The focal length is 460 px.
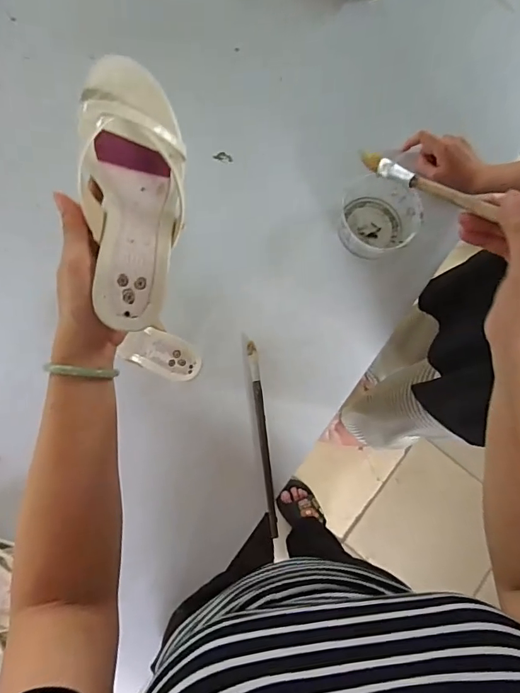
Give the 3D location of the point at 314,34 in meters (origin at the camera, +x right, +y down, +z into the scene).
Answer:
(0.088, -0.508, 0.751)

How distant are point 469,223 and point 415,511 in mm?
1387

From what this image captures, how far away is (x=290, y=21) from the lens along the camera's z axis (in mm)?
761

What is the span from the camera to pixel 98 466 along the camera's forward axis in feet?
1.220

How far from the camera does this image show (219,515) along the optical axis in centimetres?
63.5

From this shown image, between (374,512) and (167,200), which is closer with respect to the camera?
(167,200)

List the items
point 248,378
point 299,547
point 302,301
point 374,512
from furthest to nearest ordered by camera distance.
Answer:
point 374,512, point 299,547, point 302,301, point 248,378

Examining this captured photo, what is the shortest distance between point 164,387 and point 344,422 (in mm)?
744

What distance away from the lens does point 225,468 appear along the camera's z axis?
64.7 centimetres

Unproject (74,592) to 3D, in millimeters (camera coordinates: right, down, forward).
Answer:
(-139, 184, 341)

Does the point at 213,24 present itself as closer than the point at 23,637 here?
No

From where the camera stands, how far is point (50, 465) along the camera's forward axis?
0.351 meters

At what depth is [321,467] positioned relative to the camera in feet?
4.614

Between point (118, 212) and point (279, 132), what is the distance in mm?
474

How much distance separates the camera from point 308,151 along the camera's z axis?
0.757m

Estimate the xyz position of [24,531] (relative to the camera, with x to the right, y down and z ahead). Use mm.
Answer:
(-179, 140, 345)

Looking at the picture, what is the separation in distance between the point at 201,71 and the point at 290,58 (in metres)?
0.150

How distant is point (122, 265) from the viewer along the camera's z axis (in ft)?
1.209

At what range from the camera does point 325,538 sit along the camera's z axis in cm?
118.9

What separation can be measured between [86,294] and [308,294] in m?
0.433

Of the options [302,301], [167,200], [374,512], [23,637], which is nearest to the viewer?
[23,637]

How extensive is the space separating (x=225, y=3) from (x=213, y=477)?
0.771 meters

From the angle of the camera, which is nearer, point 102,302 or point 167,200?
point 102,302
